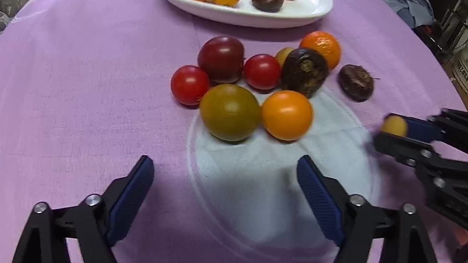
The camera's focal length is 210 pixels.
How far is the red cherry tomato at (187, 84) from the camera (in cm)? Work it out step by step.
Actual size ≈ 2.9 cm
Edge pixels: (177, 100), (200, 68)
Size in pixels = √((200 - 177)² + (100 - 68)²) = 39 px
Depth = focal length · actual size / size in pixels = 210 · 2.9 / 39 = 15.6 cm
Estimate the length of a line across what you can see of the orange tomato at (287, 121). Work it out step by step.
Actual size ≈ 3.5 cm
Edge pixels: (287, 90), (287, 140)
Size in pixels = 140 - 90 = 50 px
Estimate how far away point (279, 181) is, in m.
0.13
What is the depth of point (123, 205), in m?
0.07
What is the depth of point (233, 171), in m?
0.13
